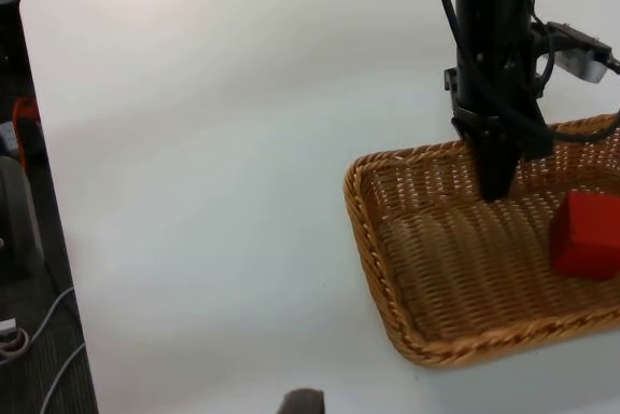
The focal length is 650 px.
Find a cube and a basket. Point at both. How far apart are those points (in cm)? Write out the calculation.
Cube: at (590, 234), depth ~ 53.0 cm
Basket: at (371, 248), depth ~ 51.2 cm
Difference across the image ~ 17.6 cm
Depth difference = 53.0 - 51.2 = 1.8 cm
Straight-line distance = sqrt(difference across the image**2 + depth difference**2) = sqrt(17.6**2 + 1.8**2) = 17.7 cm
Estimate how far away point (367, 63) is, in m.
0.70
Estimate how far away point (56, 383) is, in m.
1.27
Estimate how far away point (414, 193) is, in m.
0.58
